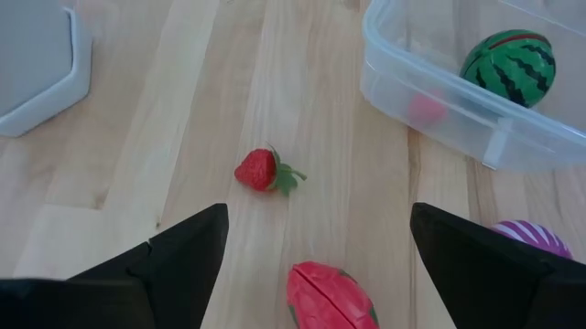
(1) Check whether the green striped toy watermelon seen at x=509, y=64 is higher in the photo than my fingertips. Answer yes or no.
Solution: Yes.
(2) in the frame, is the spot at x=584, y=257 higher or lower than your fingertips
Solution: The spot at x=584, y=257 is lower in the frame.
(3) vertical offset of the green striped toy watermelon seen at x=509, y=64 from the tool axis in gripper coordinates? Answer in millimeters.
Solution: Move 53 millimeters up.
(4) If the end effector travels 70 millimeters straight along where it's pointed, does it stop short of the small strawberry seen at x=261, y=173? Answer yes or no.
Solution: Yes
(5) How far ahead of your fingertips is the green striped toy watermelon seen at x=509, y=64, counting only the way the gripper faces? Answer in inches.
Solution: That'd be 5.1 inches.
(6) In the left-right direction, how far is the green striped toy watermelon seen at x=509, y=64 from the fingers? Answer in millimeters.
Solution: 144 millimeters to the right, approximately.
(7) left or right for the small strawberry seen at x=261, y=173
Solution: The answer is left.
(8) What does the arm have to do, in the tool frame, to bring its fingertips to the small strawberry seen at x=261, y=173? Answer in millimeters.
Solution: The gripper should go 35 millimeters to the left, 22 millimeters down and 105 millimeters forward.
